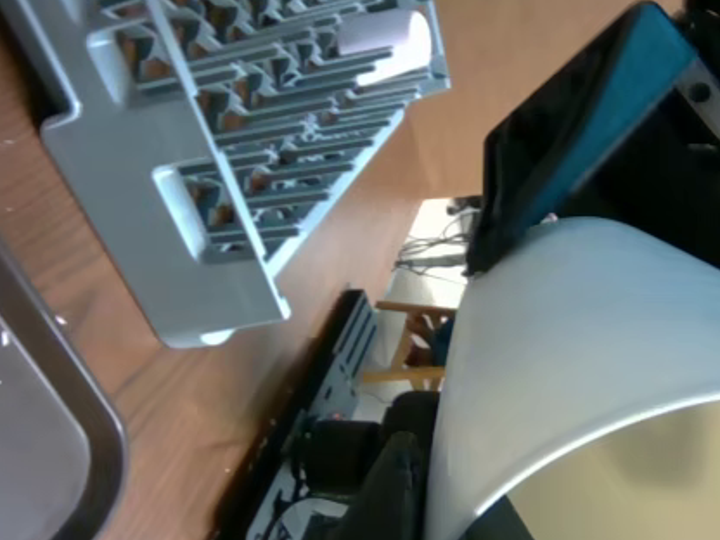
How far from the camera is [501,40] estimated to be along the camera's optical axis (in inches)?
29.74

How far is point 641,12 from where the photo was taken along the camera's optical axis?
0.413 feet

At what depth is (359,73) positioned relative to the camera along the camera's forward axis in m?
0.51

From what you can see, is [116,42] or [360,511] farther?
[116,42]

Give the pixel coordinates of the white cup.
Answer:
(646, 348)

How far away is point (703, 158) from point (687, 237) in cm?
2.3

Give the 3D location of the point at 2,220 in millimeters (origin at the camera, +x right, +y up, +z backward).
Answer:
(-181, 25, -307)

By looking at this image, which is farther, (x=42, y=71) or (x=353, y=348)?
(x=353, y=348)

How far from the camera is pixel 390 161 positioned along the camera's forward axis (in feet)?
2.58

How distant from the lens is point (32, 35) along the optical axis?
295mm

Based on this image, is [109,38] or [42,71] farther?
[42,71]

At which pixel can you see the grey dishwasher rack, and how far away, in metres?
(248, 123), 0.465 metres

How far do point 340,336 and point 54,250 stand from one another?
0.978ft

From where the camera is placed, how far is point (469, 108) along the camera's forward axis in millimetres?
828

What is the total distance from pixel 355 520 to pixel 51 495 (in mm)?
314

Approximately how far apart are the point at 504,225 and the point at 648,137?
0.07m

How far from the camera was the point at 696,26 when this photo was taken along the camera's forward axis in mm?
142

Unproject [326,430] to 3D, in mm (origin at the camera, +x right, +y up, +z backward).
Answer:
(-27, -137, -488)

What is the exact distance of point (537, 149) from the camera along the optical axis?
0.15 metres
